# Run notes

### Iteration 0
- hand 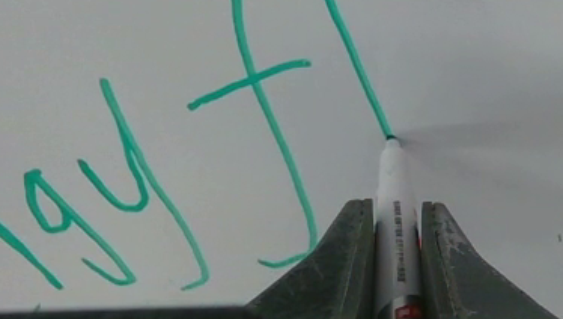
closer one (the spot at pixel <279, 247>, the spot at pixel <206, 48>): The spot at pixel <206, 48>
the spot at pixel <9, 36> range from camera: 18.7 cm
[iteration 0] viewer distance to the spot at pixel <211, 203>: 20.9 cm

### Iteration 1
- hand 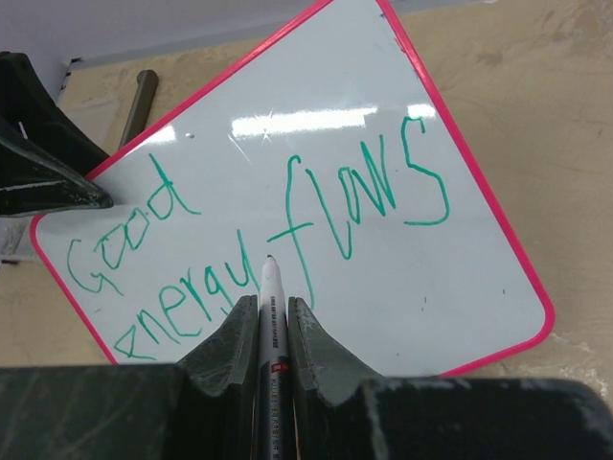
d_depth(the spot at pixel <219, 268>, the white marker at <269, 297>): 19.7 cm
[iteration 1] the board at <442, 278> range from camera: 30.2 cm
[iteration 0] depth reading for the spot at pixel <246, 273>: 22.3 cm
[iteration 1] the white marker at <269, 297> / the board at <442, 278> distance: 20.1 cm
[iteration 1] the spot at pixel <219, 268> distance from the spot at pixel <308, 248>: 7.4 cm
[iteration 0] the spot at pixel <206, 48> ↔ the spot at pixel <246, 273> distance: 8.0 cm
